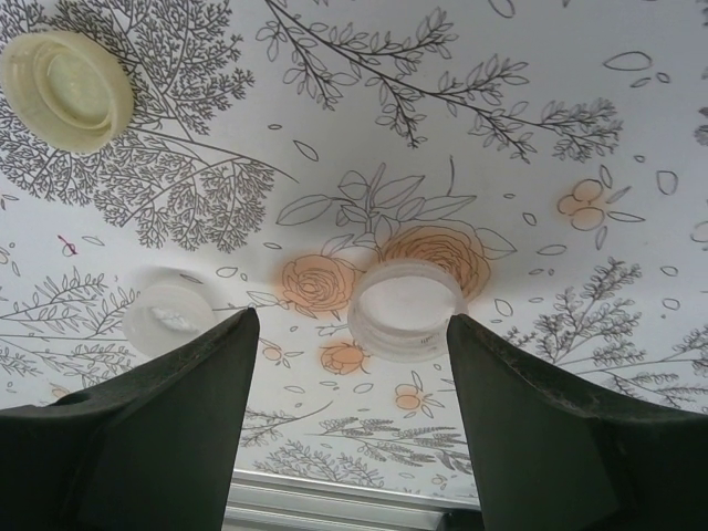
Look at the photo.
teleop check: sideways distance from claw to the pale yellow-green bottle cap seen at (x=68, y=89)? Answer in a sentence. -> The side-to-side move that centers the gripper on the pale yellow-green bottle cap seen at (x=68, y=89) is 3.2 inches to the left.
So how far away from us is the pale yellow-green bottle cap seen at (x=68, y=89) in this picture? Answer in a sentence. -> The camera sees the pale yellow-green bottle cap seen at (x=68, y=89) at a depth of 4.9 inches.
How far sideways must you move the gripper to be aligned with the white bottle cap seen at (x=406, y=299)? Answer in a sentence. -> The left-right offset of the white bottle cap seen at (x=406, y=299) with respect to the end effector is 0.8 inches to the right.
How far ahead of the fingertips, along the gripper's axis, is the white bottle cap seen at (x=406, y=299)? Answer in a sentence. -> Looking down the gripper's axis, the fingertips are behind the white bottle cap seen at (x=406, y=299) by 0.4 inches.
